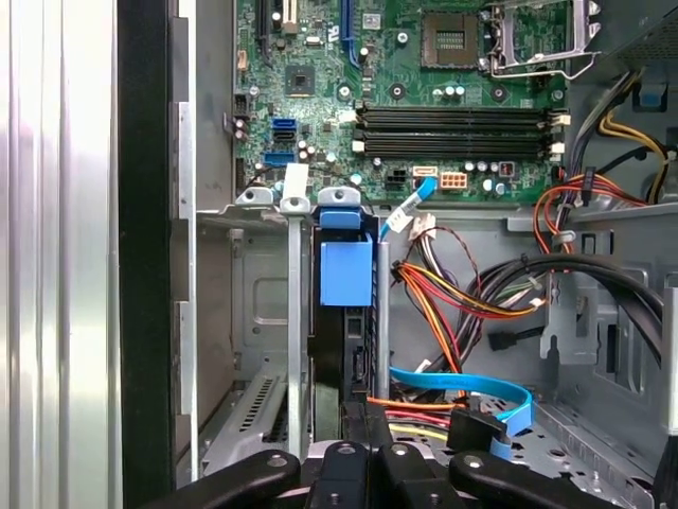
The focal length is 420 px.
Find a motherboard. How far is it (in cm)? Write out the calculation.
Pixel: (375, 92)
Edge pixels: (234, 102), (565, 102)
Apparent size = 565 - 234 = 331 px
Physical size: about 24.1 cm
Distance = focal length * physical size / apparent size = 420 * 24.1 / 331 = 30.6 cm
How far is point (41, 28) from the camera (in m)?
0.32
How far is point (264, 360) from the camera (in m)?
0.33
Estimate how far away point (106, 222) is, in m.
0.33
